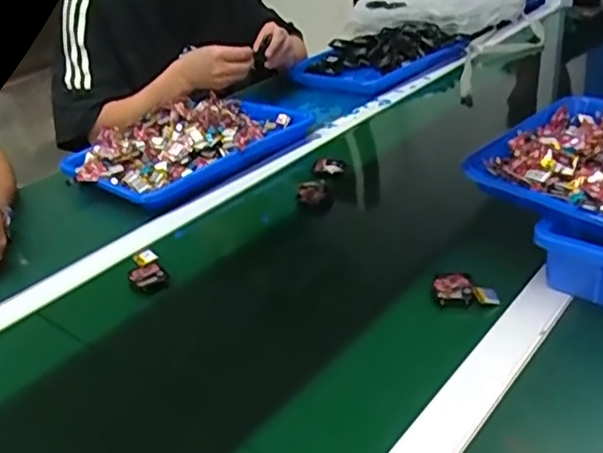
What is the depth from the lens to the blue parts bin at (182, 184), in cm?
94.4
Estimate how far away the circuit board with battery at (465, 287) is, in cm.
58.3
